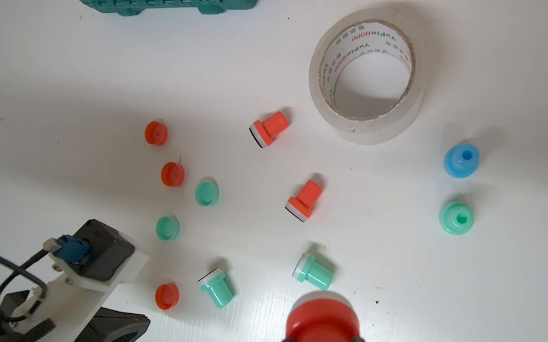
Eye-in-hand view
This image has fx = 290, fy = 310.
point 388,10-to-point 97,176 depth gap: 13 cm
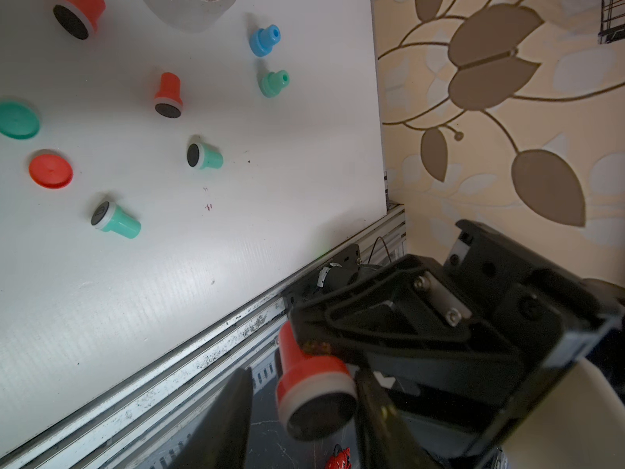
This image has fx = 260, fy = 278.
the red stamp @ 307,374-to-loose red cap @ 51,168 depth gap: 12 cm
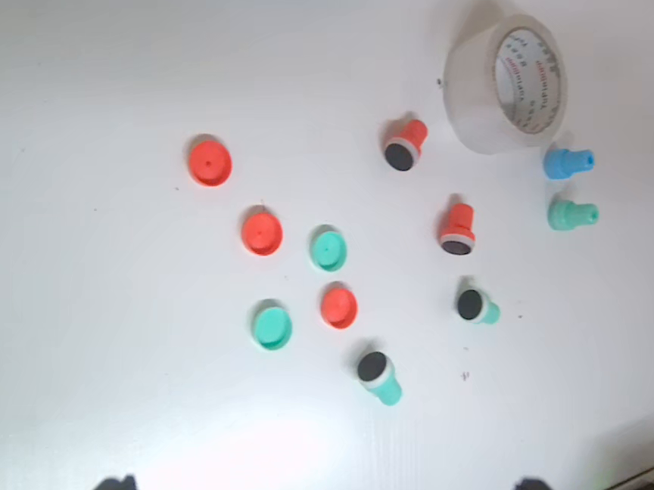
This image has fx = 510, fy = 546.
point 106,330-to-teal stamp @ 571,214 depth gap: 17 cm
